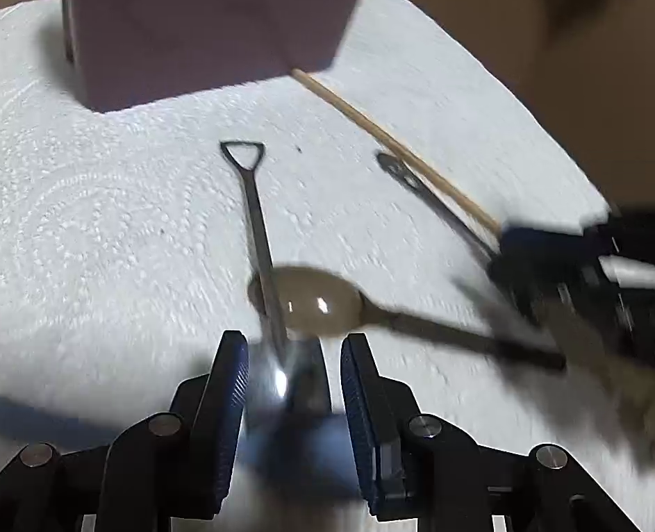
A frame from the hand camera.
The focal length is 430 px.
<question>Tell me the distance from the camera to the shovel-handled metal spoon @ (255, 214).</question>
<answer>0.188 metres.</answer>
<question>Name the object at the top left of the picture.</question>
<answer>A purple box-like object</answer>
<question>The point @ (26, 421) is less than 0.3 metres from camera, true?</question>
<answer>Yes.</answer>
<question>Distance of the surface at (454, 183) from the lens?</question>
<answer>0.250 metres.</answer>
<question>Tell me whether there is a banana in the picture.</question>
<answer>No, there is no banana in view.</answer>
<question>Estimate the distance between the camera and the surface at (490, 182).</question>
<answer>0.263 metres.</answer>
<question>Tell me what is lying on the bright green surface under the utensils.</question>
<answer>The surface under the utensils is white and textured, not bright green, and it has spoons and a thin tan stick on it.</answer>
